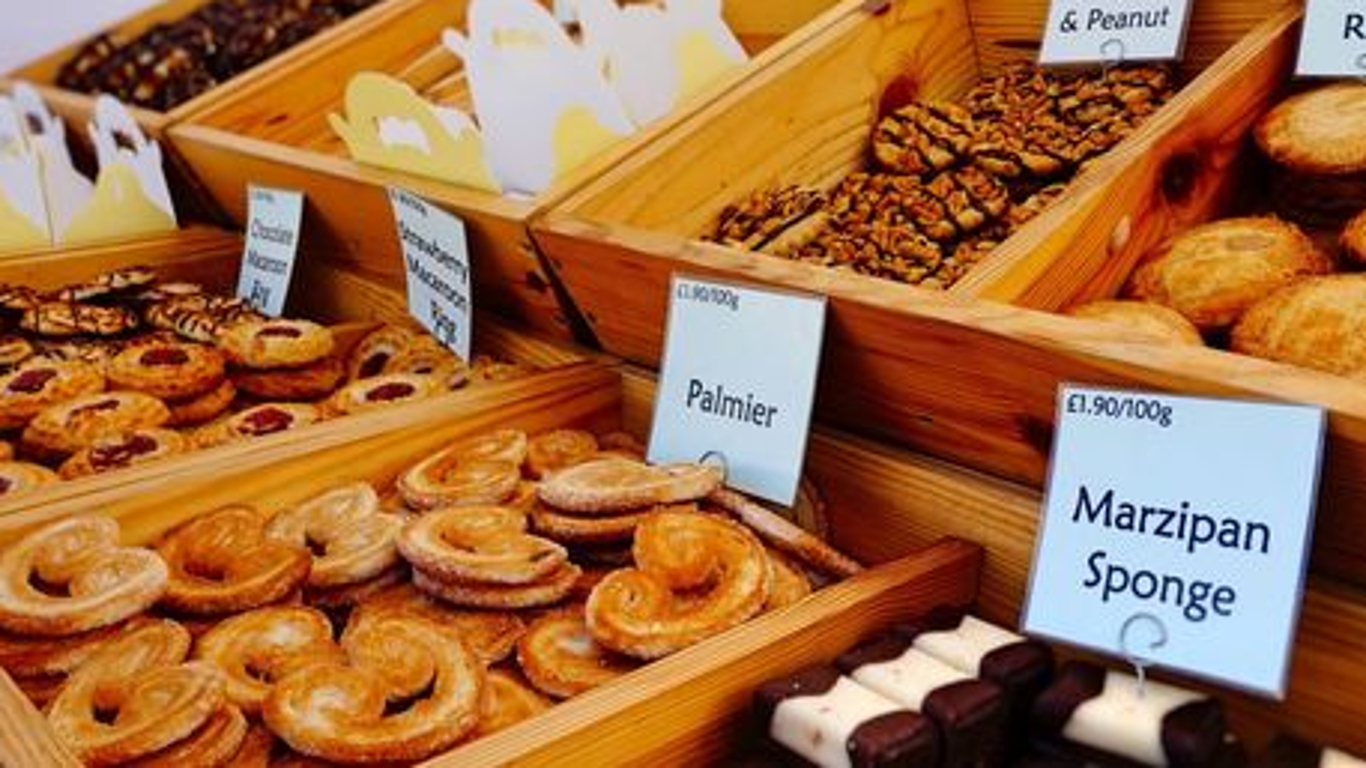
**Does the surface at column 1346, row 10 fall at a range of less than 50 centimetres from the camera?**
no

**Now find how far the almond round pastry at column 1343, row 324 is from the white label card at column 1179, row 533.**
approx. 16.5 centimetres

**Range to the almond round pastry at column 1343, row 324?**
approx. 75.6 centimetres

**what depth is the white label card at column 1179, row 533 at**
approx. 64.2 centimetres

